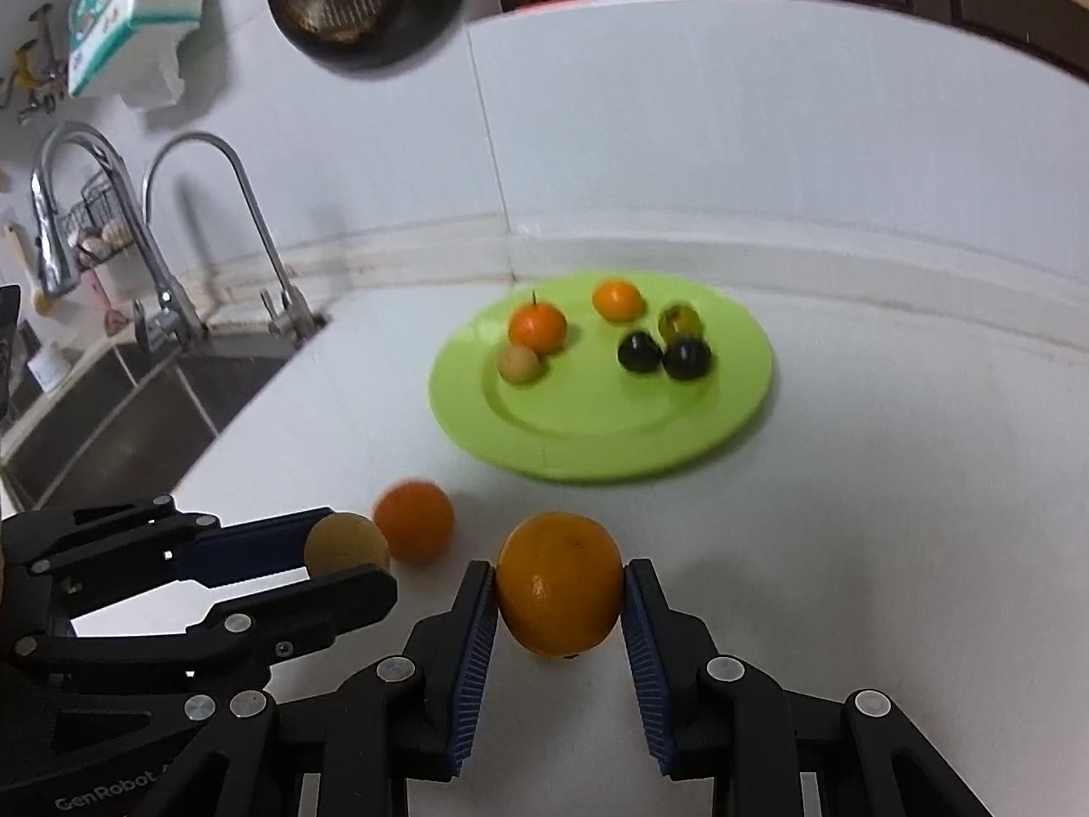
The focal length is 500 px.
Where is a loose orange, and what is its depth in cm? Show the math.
Location: (414, 530)
Edge pixels: (397, 483), (437, 560)
Size in pixels = sqrt((437 - 397)**2 + (560 - 483)**2) = 87 px
Actual size ~ 4.1 cm
Depth = focal length * actual size / size in pixels = 500 * 4.1 / 87 = 23.6 cm
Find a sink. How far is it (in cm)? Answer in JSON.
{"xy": [168, 375], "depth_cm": 55.5}
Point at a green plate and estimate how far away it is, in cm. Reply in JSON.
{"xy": [593, 424], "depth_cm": 28.6}
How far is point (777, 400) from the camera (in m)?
0.284
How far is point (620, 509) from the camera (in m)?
0.244
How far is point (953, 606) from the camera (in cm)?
16.8
